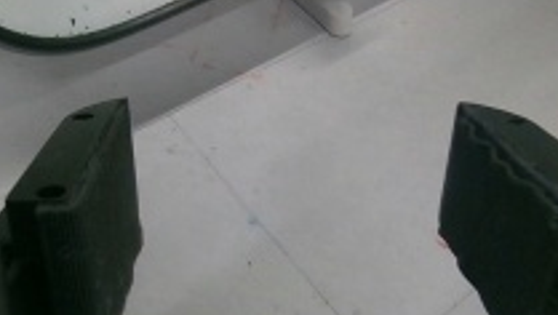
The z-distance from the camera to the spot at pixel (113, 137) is 9.5 cm.
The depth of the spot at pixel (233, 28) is 20.0 cm.
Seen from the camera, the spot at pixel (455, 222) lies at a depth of 10.7 cm.
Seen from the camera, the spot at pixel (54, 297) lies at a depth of 7.8 cm.
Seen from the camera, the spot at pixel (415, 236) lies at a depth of 16.3 cm.
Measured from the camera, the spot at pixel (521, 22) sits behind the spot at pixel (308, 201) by 6.2 cm.
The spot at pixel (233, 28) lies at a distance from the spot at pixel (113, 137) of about 11.3 cm.
